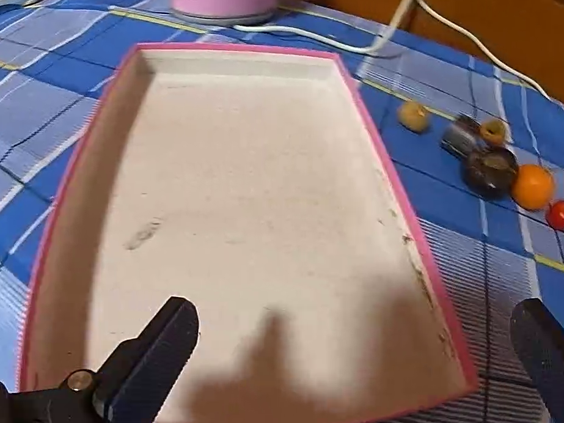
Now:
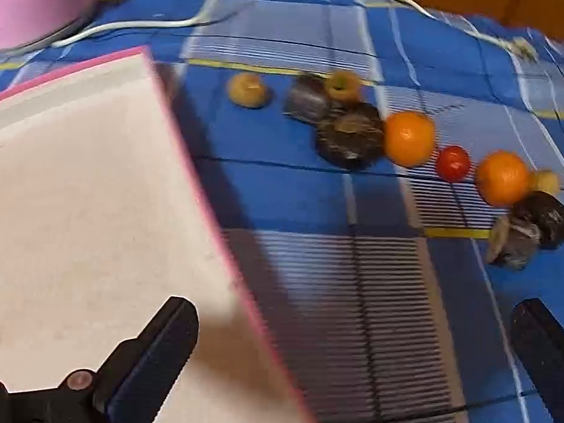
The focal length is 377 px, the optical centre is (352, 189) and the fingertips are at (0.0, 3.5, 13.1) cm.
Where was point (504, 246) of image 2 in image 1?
out of view
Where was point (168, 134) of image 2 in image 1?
[360, 126]
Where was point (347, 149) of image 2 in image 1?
[489, 179]
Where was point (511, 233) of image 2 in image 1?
out of view
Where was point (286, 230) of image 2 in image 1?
[437, 224]
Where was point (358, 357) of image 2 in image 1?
[480, 325]
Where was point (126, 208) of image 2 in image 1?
[307, 169]
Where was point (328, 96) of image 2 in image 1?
[480, 136]
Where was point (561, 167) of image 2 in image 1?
out of view
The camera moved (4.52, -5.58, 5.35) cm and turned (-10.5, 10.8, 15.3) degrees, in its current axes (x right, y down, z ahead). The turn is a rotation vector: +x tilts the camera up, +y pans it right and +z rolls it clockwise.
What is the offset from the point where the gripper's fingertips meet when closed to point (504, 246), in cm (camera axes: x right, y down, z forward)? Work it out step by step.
Same point in image 1: out of view, so can't triangulate
Estimated depth ≈ 20.5 cm
Right of the camera ≈ 8.8 cm
Down from the camera ≈ 3.3 cm
From the fingertips = (right, down, depth) − fingertips = (8.8, 3.3, 20.5) − (0.0, 3.5, 13.1) = (8.8, -0.2, 7.4) cm
Between the fingers? no
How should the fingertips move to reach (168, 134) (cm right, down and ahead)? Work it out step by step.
Same point in image 1: (360, 126)
Lens distortion: too large to triangulate
Estimated depth ≈ 19.9 cm
Right of the camera ≈ -10.8 cm
Down from the camera ≈ -3.2 cm
From the fingertips = (right, down, depth) − fingertips = (-10.8, -3.2, 19.9) − (0.0, 3.5, 13.1) = (-10.8, -6.7, 6.8) cm
Between the fingers? no
